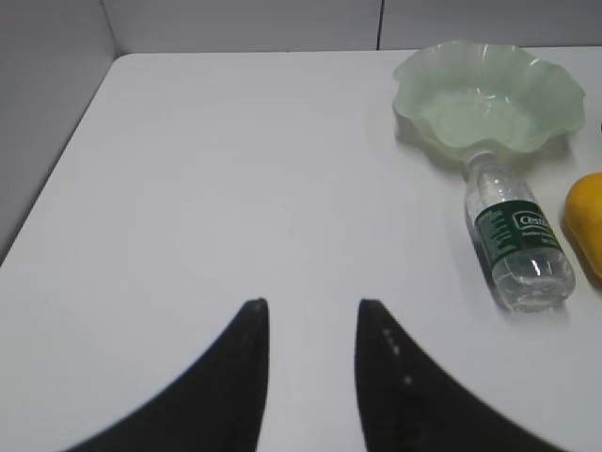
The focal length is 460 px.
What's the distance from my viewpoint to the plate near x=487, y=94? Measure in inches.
About 23.4 inches from the camera.
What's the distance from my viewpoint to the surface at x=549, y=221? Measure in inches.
About 18.0 inches from the camera.
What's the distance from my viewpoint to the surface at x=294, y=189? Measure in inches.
About 19.3 inches from the camera.
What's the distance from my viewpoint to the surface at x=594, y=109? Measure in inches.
About 23.0 inches from the camera.
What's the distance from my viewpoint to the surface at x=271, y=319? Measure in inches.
About 15.1 inches from the camera.
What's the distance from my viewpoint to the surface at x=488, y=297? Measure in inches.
About 15.6 inches from the camera.
